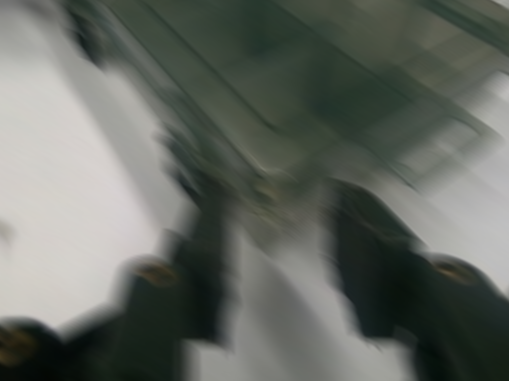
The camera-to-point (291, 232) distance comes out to 131 millimeters.
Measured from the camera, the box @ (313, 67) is 138 millimeters away.
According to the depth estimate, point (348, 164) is 110 millimeters from the camera.
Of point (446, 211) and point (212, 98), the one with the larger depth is point (446, 211).
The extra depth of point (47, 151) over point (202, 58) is 42 millimeters.
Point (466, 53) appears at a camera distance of 130 millimeters.
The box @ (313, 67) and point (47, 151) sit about 123 millimeters from each other.
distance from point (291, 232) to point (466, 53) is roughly 90 millimeters
